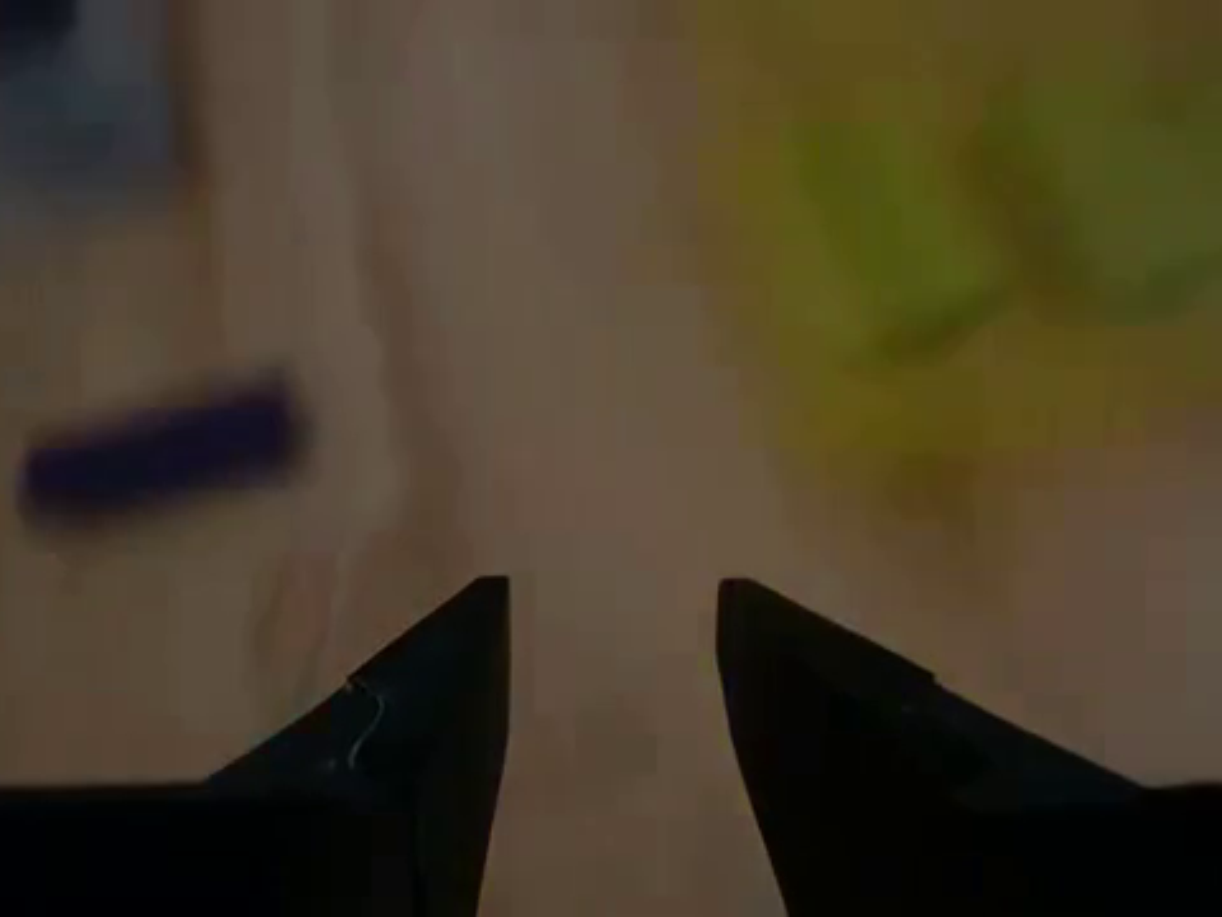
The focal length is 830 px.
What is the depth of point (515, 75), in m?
0.301
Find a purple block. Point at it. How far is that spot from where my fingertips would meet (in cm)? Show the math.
Where the fingertips would meet: pixel (622, 604), depth ~ 10.9 cm
Purple block: pixel (159, 447), depth ~ 24.8 cm
Ahead = object depth - fingertip depth = 24.8 - 10.9 = 13.9 cm
Right of the fingertips ~ -12.5 cm
Down from the fingertips ~ -2.3 cm
Total distance = sqrt(ahead**2 + right**2 + down**2) = sqrt(13.9**2 + (-12.5)**2 + (-2.3)**2) = 18.8 cm
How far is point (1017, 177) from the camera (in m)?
0.247
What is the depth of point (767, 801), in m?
0.090
